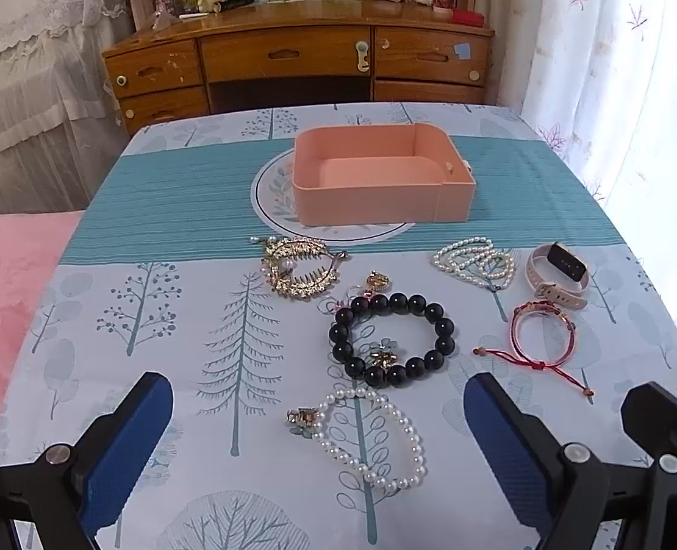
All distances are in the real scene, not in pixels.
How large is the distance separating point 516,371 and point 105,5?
4.923ft

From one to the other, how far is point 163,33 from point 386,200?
1.061 m

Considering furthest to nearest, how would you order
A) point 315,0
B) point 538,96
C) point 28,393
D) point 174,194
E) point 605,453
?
point 315,0, point 538,96, point 174,194, point 28,393, point 605,453

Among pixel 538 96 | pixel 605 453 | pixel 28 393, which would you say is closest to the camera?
pixel 605 453

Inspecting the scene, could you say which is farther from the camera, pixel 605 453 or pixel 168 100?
pixel 168 100

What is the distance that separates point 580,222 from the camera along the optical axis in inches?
14.81

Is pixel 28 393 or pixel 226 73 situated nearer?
pixel 28 393

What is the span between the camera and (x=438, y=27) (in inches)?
32.66

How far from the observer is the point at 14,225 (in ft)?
1.977

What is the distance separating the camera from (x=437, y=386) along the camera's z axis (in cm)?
25.8

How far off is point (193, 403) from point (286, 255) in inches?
6.26

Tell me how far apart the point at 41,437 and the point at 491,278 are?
0.417 m

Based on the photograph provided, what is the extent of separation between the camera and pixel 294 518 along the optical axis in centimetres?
19.7

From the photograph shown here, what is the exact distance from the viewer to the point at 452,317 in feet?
0.976

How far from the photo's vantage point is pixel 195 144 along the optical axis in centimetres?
50.1

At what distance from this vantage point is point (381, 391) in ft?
0.842

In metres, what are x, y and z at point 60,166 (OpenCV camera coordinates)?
(-1.013, -0.394, 1.053)

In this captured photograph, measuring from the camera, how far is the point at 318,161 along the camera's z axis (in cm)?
44.7

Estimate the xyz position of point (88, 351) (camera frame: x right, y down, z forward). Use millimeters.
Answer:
(-220, 70, 273)

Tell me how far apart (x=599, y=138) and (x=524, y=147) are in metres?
0.197

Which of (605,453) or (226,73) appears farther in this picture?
(226,73)

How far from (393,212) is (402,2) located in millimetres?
1187

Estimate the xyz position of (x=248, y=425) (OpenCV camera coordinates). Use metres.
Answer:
(-0.061, 0.105, 0.239)
